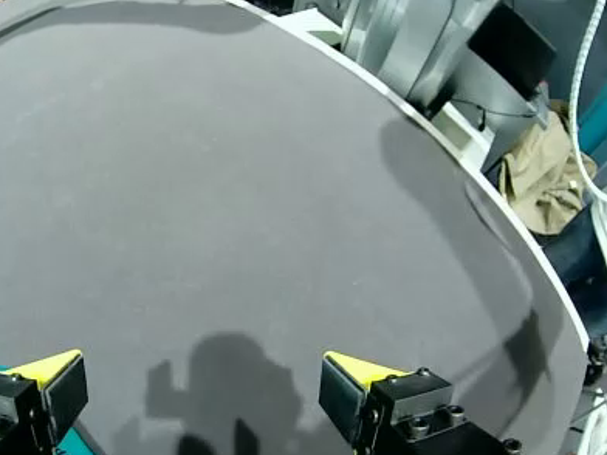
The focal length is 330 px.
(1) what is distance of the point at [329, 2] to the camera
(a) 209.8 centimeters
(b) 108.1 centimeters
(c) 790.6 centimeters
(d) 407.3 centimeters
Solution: (b)
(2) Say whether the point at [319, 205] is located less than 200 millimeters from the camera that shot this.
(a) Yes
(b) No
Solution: (b)
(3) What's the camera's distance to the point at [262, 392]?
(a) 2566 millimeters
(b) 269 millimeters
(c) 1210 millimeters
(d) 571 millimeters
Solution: (b)
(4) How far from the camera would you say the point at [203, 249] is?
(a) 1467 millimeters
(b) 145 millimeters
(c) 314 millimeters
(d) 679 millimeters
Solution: (c)
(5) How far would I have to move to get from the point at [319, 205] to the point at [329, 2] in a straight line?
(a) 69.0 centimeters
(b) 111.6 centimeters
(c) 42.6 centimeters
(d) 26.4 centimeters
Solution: (b)
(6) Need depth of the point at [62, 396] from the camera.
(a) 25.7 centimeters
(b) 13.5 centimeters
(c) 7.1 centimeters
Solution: (c)
